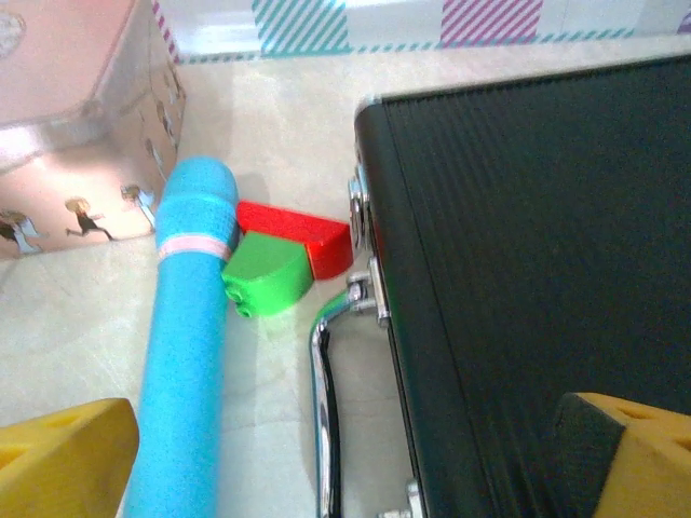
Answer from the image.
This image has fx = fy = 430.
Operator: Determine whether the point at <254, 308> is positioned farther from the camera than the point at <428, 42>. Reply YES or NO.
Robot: NO
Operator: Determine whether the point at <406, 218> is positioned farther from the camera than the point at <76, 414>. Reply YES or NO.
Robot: YES
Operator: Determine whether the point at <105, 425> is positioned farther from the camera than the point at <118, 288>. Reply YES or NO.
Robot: NO
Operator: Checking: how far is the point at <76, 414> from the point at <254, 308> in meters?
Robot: 0.131 meters
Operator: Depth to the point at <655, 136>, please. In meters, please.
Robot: 0.181 meters
